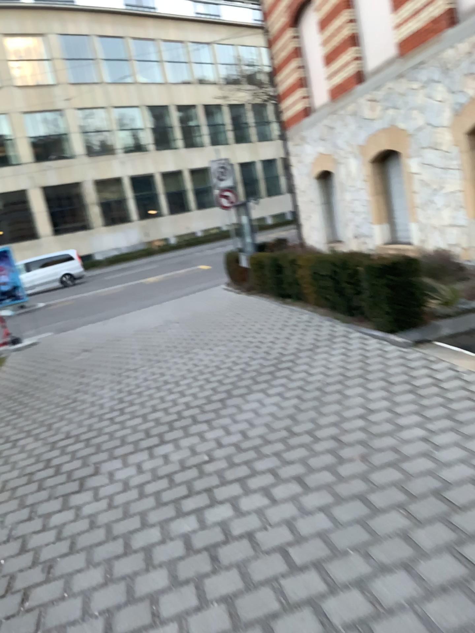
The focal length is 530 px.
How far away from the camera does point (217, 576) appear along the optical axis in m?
2.31

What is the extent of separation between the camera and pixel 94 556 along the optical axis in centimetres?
271

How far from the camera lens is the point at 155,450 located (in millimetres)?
3936

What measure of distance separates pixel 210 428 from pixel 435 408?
1678 millimetres

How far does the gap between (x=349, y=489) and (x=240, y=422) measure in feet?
4.81

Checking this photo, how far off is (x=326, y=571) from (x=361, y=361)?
2.91 m

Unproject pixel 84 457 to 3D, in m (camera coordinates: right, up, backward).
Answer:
(-1.18, -1.14, -4.11)

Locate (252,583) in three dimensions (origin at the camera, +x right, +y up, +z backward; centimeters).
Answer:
(7, -114, -221)

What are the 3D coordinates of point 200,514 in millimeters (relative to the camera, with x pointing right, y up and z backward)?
(-195, -1111, -2877)

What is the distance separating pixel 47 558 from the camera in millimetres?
2791

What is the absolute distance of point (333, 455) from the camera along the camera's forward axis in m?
3.23

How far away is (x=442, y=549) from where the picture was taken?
215 cm

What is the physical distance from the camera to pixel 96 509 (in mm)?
3221

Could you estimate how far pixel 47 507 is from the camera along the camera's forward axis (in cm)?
341

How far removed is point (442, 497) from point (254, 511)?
3.07 ft

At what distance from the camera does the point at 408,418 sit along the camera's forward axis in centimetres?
351
